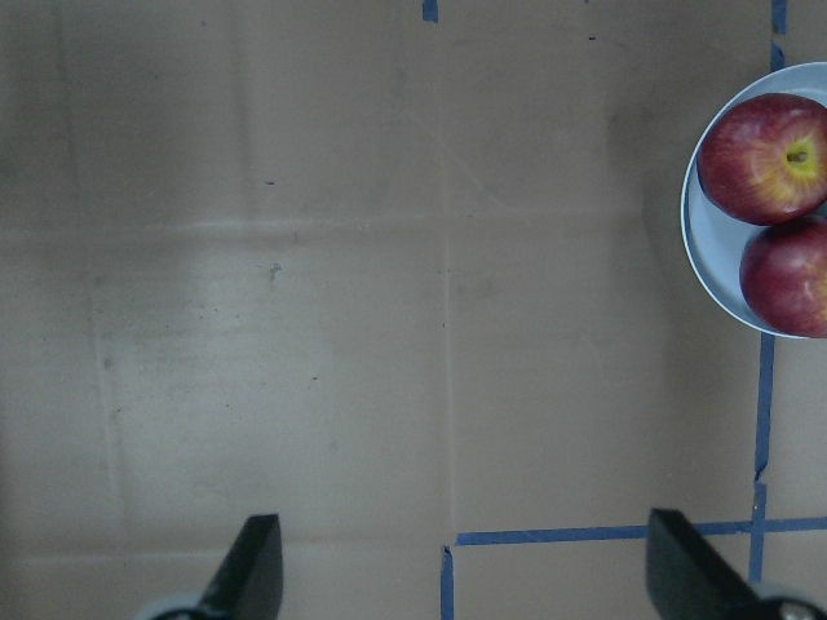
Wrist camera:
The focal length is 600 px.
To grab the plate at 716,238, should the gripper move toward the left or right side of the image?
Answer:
right
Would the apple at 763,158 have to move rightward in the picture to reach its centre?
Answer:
no
